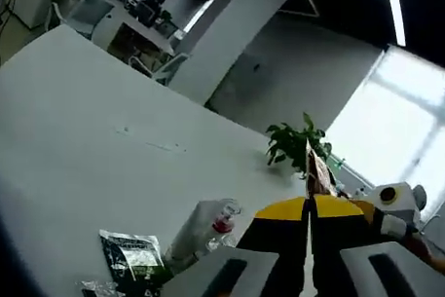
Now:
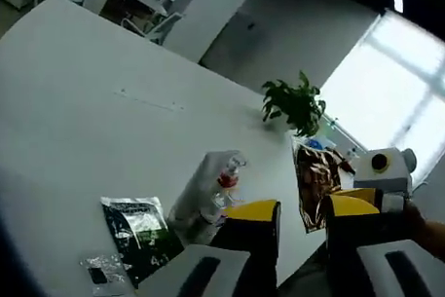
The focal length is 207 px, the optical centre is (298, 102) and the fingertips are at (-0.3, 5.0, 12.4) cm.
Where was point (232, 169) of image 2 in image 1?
[227, 217]
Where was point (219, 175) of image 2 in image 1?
[214, 221]
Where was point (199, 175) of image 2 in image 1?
[192, 222]
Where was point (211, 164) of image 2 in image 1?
[204, 212]
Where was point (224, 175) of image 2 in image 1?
[219, 221]
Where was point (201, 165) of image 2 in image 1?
[193, 213]
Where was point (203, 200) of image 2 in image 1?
[198, 244]
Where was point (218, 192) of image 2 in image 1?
[213, 237]
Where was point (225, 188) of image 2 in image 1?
[220, 233]
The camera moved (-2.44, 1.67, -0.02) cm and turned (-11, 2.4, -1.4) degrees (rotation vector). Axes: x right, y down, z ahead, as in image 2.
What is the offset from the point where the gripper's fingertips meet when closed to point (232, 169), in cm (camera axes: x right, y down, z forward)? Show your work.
Same point in image 1: (227, 217)
Lens distortion: too large to triangulate
Estimated depth: about 29.5 cm
Right of the camera: about -10.2 cm
Down from the camera: about 10.4 cm
Offset = (right, down, depth) - fingertips = (-10.2, 10.4, 29.5) - (-0.3, 5.0, 12.4) = (-9.9, 5.4, 17.1) cm
Would the fingertips close on that exact spot? no
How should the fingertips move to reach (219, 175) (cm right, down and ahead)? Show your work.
Same point in image 1: (214, 221)
Lens distortion: too large to triangulate
Estimated depth: about 28.2 cm
Right of the camera: about -11.9 cm
Down from the camera: about 11.1 cm
Offset = (right, down, depth) - fingertips = (-11.9, 11.1, 28.2) - (-0.3, 5.0, 12.4) = (-11.6, 6.1, 15.8) cm
Would the fingertips close on that exact spot? no
